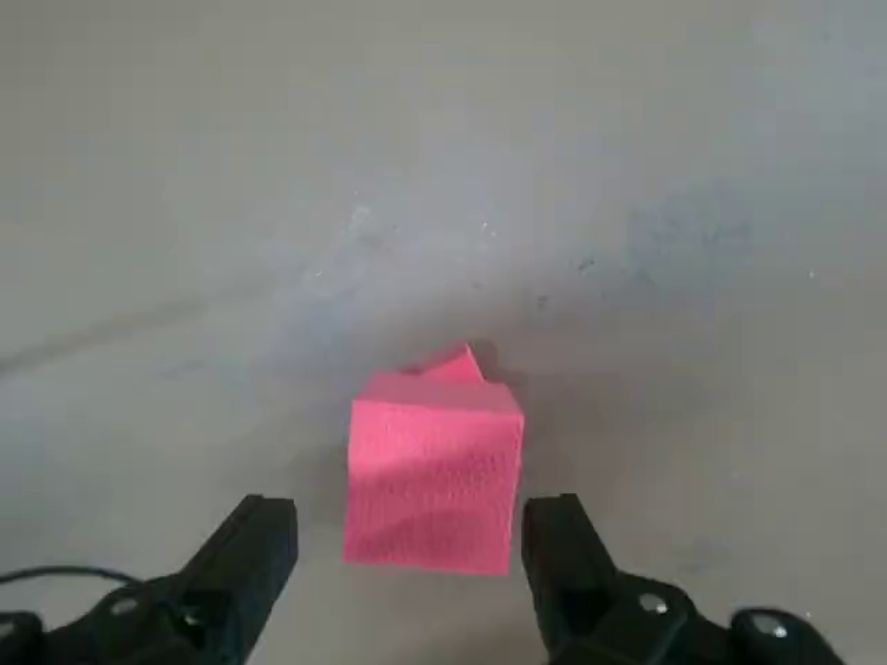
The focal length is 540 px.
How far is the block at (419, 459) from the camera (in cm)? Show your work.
True size ≈ 5.8 cm
Opposite edges: (348, 453), (519, 469)
Apparent size = √((519 − 348)² + (469 − 453)²) = 172 px
Depth = focal length × true size ÷ apparent size = 540 × 5.8 ÷ 172 = 18.2 cm
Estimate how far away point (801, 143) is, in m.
0.29
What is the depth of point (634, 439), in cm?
30.8
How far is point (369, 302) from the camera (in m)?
0.30
